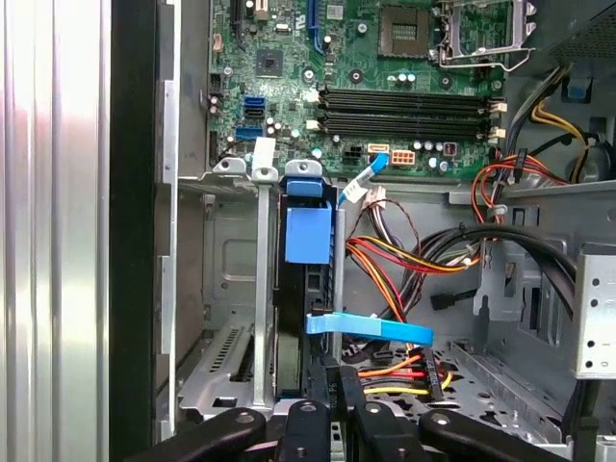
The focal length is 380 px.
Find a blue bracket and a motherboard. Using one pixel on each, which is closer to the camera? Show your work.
Blue bracket: pixel (372, 327), depth ≈ 17.3 cm
Motherboard: pixel (341, 79), depth ≈ 31.4 cm
Depths: 17.3 < 31.4
Closer to the camera: blue bracket
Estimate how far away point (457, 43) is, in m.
0.306
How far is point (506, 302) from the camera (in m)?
0.285
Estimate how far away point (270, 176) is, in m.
0.176
